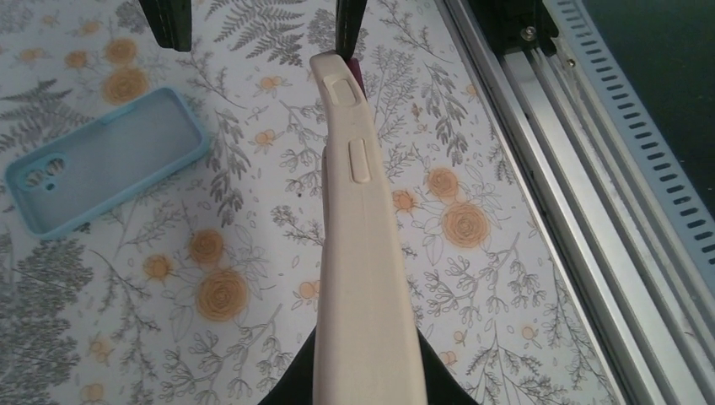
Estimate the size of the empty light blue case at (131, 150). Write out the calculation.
Real size ≈ 15.6 cm
Opposite edges: (19, 208), (196, 117)
Apparent size = √((196 − 19)² + (208 − 117)²) = 199 px
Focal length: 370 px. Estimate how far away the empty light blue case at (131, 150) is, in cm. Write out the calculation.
Depth = focal length × real size / apparent size = 370 × 15.6 / 199 = 29.0 cm
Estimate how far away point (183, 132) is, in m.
0.320
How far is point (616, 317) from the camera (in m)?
0.287
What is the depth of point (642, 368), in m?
0.275
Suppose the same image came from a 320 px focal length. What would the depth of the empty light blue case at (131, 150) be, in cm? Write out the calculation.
Depth = focal length × real size / apparent size = 320 × 15.6 / 199 = 25.1 cm
